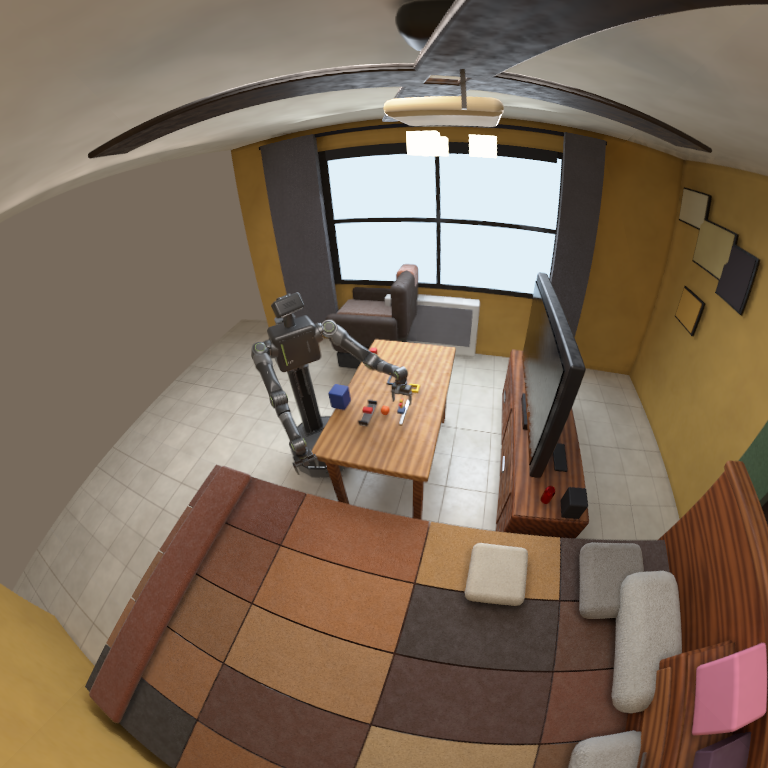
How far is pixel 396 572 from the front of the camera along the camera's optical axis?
1467mm

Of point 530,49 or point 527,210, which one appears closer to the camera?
point 530,49

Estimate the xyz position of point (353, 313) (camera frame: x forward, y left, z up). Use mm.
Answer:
(3594, 340, 787)

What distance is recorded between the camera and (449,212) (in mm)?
2936

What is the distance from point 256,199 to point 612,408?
15.658ft

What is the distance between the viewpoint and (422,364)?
2.48m

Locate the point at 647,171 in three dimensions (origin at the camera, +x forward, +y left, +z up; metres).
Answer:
(1.966, -2.559, 2.063)

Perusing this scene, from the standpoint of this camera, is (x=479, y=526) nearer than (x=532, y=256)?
Yes

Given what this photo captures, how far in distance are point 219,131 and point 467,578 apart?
10.827 feet

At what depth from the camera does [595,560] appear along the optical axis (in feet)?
4.10

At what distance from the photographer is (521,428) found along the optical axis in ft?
7.13

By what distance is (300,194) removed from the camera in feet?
10.08

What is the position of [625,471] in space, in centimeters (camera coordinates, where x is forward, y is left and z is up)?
(234.6, -219.4, -79.5)

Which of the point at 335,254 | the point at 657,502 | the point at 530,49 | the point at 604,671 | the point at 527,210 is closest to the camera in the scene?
the point at 530,49

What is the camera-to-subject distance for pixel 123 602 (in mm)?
1605

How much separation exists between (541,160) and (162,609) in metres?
4.36

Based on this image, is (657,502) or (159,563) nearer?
(159,563)

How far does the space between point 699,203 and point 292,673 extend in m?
4.38

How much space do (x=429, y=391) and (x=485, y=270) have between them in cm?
176.6

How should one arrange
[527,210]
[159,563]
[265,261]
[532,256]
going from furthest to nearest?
[265,261]
[532,256]
[527,210]
[159,563]

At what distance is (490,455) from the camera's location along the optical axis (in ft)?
8.84

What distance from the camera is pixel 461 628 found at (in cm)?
120.3

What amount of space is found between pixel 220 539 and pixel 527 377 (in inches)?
91.70
